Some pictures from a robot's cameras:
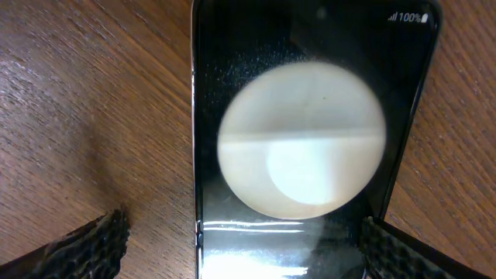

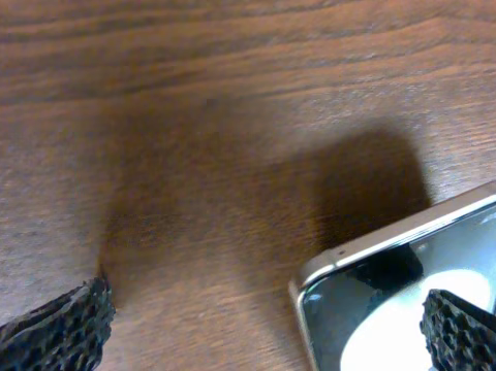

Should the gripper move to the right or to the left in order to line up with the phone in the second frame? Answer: right
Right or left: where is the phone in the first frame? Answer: right
